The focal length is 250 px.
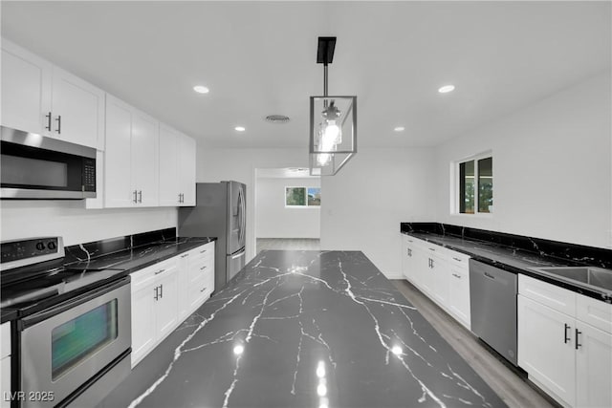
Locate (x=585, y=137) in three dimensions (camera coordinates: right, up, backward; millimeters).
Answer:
(2212, 529, -2012)

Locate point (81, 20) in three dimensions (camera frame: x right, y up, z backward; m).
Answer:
(-1.17, 0.96, -1.32)

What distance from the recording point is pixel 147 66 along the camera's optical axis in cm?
177

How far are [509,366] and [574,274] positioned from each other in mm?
909

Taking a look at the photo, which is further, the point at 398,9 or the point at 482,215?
the point at 482,215

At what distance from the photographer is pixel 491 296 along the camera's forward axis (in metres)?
2.26

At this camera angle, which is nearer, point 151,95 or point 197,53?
point 197,53

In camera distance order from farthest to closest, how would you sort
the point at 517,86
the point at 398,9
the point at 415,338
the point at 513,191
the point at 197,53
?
the point at 513,191, the point at 517,86, the point at 197,53, the point at 398,9, the point at 415,338

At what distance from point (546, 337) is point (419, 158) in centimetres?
327

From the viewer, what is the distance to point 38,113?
5.27 feet

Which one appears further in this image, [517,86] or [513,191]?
[513,191]

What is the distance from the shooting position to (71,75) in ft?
5.99

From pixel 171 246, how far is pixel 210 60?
216 cm

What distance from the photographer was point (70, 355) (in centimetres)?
148

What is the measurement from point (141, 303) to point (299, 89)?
2206 millimetres

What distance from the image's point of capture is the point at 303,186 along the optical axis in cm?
900

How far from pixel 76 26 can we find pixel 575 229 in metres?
3.72

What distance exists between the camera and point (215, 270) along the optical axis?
141 inches

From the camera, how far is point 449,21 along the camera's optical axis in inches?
52.2

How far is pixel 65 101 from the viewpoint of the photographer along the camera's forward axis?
5.85 ft

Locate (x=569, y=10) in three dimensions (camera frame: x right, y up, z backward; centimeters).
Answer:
(130, 96, -125)

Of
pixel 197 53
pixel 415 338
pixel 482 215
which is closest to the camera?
pixel 415 338

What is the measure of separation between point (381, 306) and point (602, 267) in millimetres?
1972
